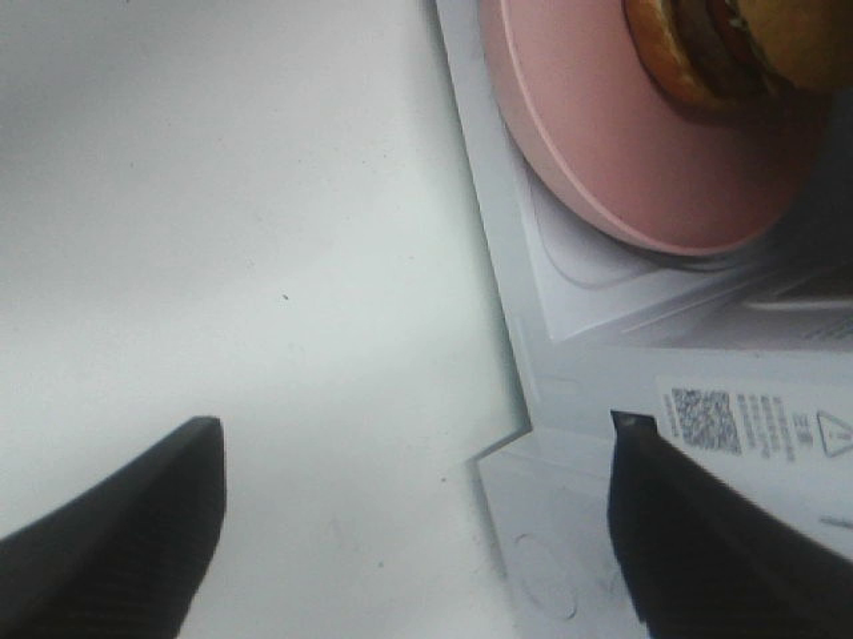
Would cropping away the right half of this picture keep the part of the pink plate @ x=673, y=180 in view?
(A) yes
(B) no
(B) no
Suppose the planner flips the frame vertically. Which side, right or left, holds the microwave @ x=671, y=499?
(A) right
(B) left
(A) right
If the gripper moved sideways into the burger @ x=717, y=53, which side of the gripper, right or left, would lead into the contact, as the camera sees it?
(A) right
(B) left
(A) right
